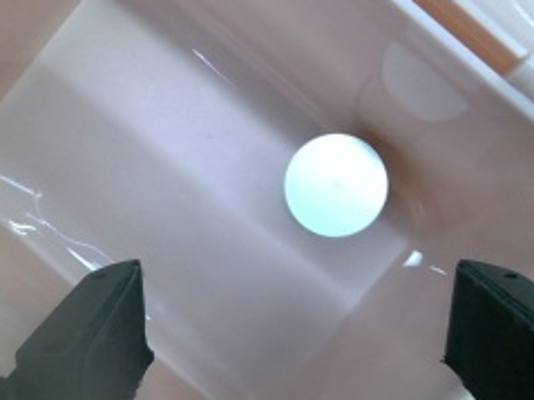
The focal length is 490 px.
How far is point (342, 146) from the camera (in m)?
0.188
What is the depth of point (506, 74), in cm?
11.8
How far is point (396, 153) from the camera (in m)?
0.229
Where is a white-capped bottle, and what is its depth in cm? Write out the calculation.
Location: (336, 186)
Edges: (284, 186), (387, 186)
Apparent span = 387 − 284 = 103 px
Actual span ≈ 4.0 cm
Depth = focal length × actual span / apparent span = 490 × 4.0 / 103 = 19.0 cm
